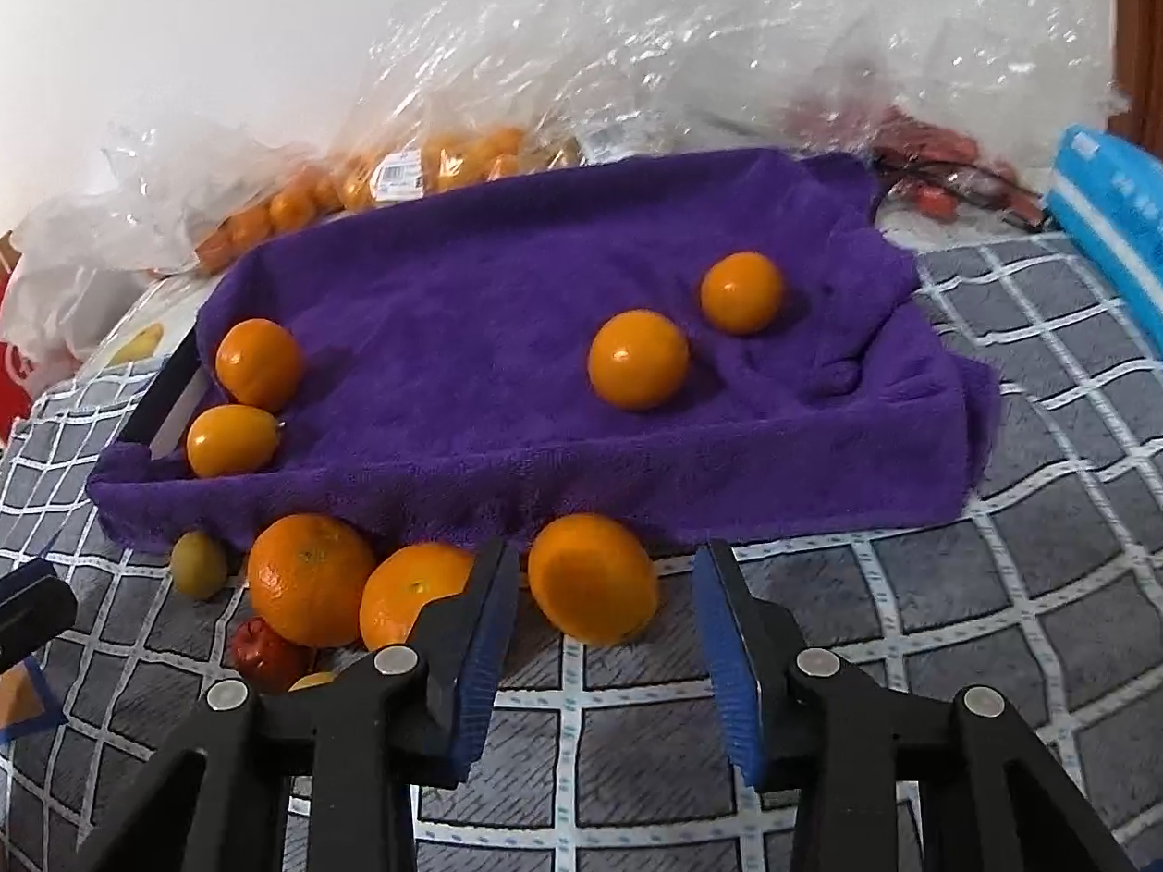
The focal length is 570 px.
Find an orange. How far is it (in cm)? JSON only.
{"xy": [593, 575], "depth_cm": 13.4}
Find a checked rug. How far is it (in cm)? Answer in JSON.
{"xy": [1055, 610], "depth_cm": 11.4}
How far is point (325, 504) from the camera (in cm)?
15.3
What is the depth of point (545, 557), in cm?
13.9
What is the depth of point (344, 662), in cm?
14.4
